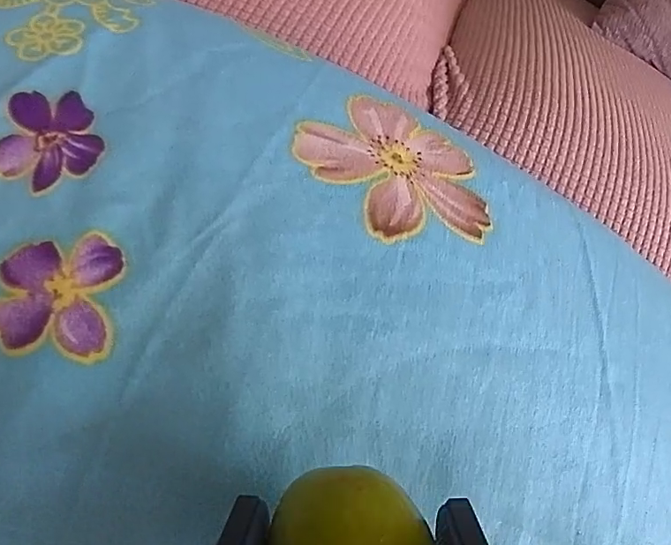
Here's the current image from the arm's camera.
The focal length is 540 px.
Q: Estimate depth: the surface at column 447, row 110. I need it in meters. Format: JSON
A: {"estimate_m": 0.346}
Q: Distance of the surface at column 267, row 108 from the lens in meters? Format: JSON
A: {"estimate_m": 0.211}
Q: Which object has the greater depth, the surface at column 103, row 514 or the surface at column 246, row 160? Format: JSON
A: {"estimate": "surface at column 246, row 160"}
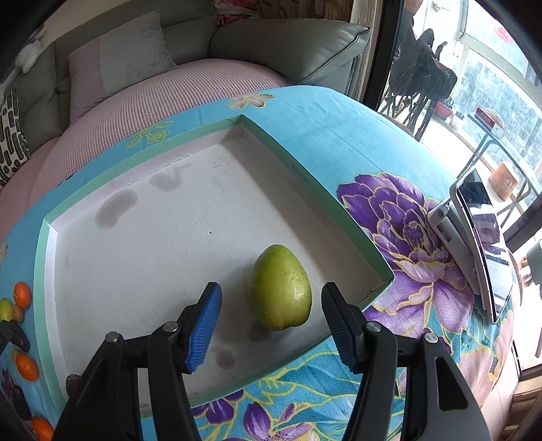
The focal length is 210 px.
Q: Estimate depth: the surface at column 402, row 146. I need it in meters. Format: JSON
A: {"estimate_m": 0.233}
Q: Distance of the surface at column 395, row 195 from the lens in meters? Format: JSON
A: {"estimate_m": 0.185}
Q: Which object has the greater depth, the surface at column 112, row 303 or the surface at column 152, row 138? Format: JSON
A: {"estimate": "surface at column 152, row 138"}
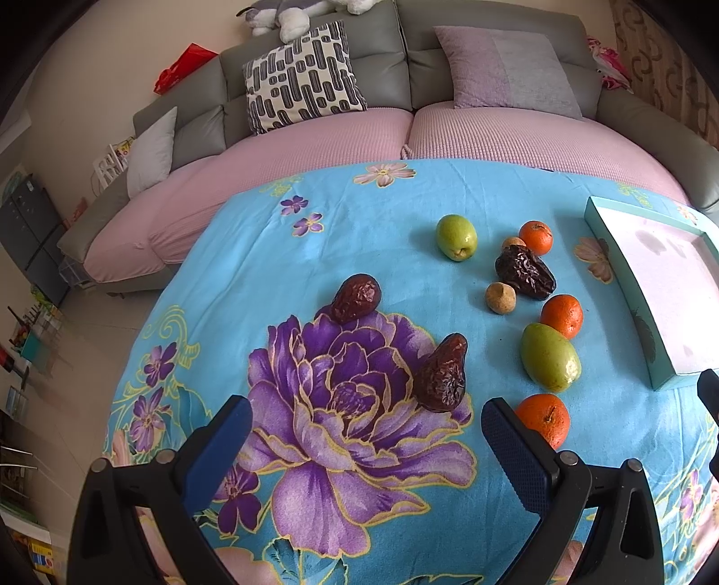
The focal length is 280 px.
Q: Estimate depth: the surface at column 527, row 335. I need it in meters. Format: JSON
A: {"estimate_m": 0.165}
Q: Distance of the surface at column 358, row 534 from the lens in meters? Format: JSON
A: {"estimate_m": 0.128}
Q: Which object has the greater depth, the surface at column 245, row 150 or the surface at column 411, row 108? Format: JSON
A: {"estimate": "surface at column 411, row 108"}
